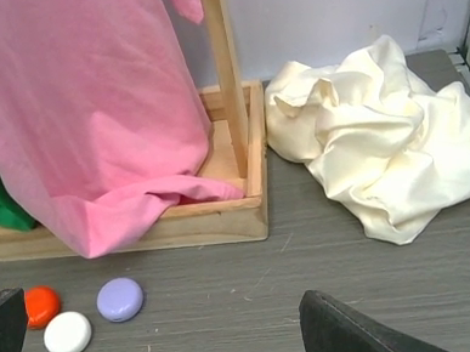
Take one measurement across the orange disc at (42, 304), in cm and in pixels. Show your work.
Real size ≈ 4.5 cm
Edge pixels: (40, 286), (45, 326)
Size in the image = √((45 - 40)² + (326 - 286)²) = 40 px
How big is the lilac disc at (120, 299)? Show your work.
Real size ≈ 4.8 cm
Edge pixels: (97, 299), (142, 299)
Size in the image = 142 - 97 = 45 px
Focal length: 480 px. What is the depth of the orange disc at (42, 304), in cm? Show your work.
Depth = focal length × real size / size in the image = 480 × 4.5 / 40 = 54.0 cm
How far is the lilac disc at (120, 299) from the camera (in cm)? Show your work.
Depth = focal length × real size / size in the image = 480 × 4.8 / 45 = 51.2 cm
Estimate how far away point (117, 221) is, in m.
0.49
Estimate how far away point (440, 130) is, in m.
0.48
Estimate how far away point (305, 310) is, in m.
0.14
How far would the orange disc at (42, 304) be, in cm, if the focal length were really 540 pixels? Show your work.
Depth = focal length × real size / size in the image = 540 × 4.5 / 40 = 60.8 cm
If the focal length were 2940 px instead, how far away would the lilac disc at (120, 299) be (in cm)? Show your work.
Depth = focal length × real size / size in the image = 2940 × 4.8 / 45 = 313.6 cm
